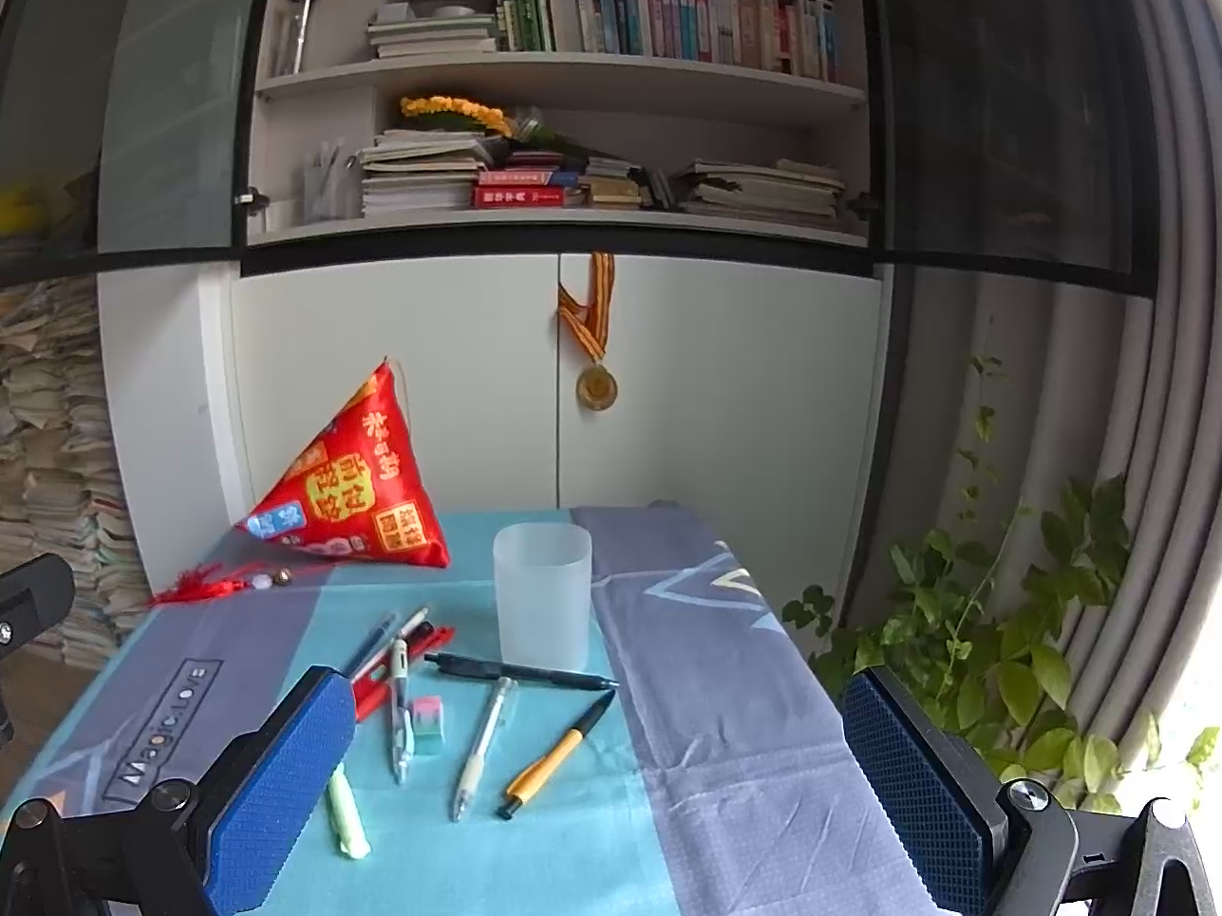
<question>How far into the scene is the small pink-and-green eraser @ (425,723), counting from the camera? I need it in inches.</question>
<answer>About 13.6 inches</answer>
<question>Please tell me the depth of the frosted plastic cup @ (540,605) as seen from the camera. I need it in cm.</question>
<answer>About 39.1 centimeters</answer>
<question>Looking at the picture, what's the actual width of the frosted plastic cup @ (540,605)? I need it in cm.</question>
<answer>About 6.7 centimeters</answer>
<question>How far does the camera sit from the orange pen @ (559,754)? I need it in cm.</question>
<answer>About 33.2 centimeters</answer>
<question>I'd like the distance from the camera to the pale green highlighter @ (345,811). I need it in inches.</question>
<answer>About 10.5 inches</answer>
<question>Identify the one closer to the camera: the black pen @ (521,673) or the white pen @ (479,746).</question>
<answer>The white pen</answer>
